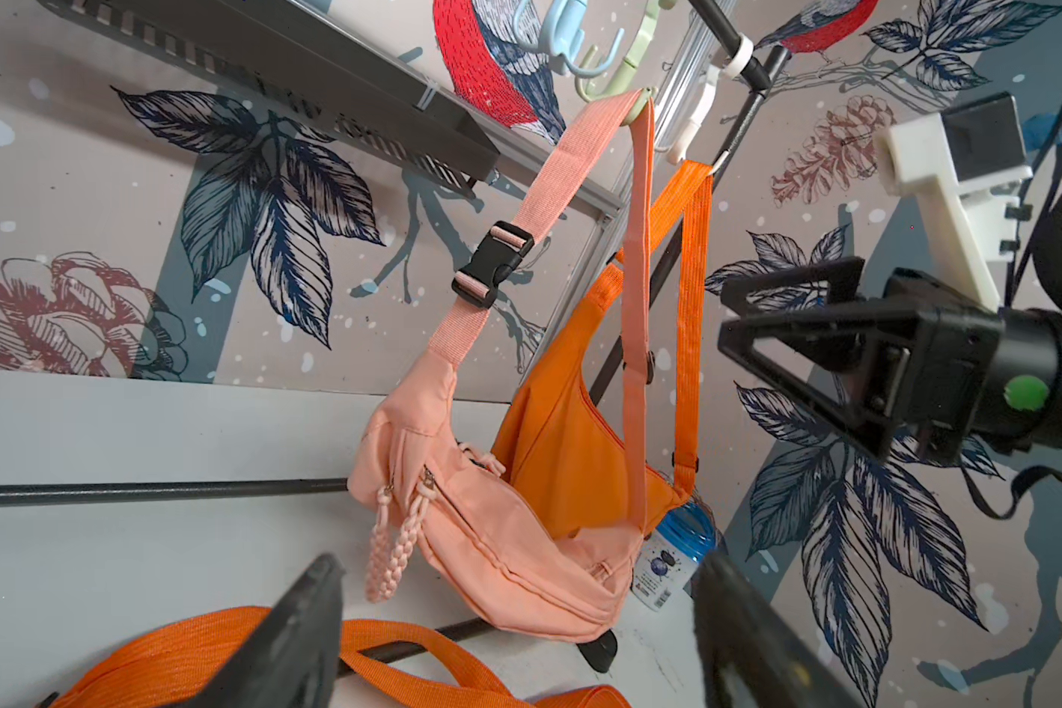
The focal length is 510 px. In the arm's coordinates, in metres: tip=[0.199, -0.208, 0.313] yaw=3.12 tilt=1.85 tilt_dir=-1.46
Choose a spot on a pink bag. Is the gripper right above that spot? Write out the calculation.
Pink bag: at (500, 548)
Spot straight below the gripper: below the picture
Gap right in the picture ≈ 0.072 m
Gap up in the picture ≈ 0.273 m
Picture right, in the arm's axes = (cos(yaw), sin(yaw)) = (cos(3.12), sin(3.12)) = (-1.000, 0.022)
Picture up, in the arm's axes = (-sin(yaw), cos(yaw)) = (-0.022, -1.000)
Move = gap right × picture right + gap up × picture up = 0.072 × (-1.000, 0.022) + 0.273 × (-0.022, -1.000) = (-0.078, -0.271) m
Target = tip + move = (0.199, -0.208) + (-0.078, -0.271) = (0.121, -0.479) m
Length of the move = √((-0.078)² + (-0.271)²) = 0.282 m
Lined up (within 0.02 m)? 0.282 ≥ 0.02, so no
